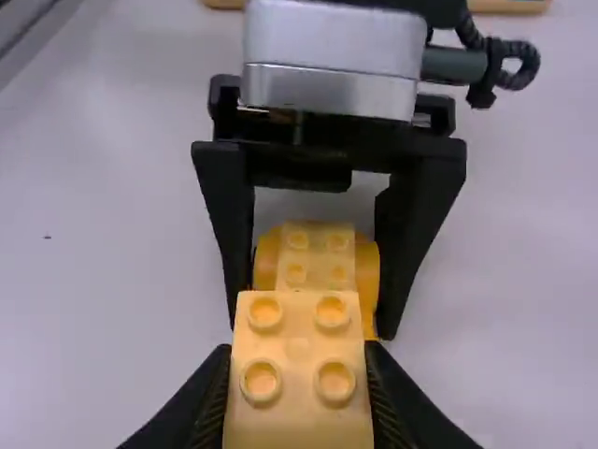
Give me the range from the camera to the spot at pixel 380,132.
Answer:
14.0 centimetres
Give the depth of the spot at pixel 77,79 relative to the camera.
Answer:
30.3 centimetres
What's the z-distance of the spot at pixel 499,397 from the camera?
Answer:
15.7 centimetres
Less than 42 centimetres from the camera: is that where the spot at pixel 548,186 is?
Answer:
yes
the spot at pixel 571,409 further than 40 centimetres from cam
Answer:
no
